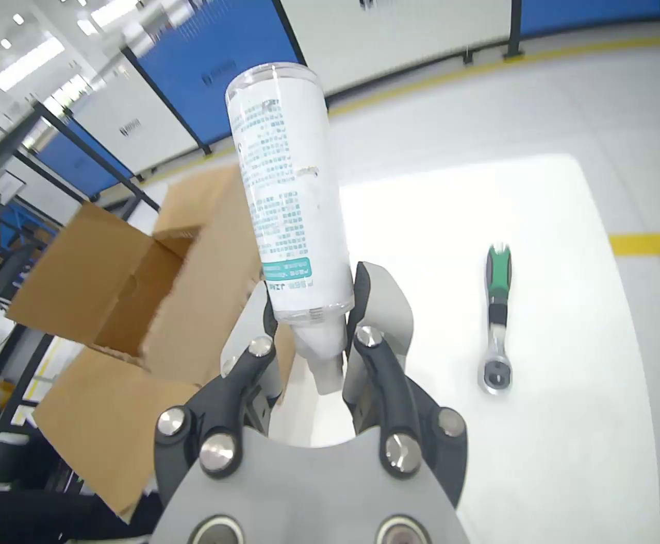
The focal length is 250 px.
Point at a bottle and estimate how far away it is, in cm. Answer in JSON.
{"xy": [290, 217], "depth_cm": 9.1}
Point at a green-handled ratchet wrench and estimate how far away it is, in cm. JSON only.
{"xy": [497, 320], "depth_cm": 29.5}
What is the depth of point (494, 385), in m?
0.265
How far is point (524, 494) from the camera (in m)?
0.222
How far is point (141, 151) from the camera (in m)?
2.923
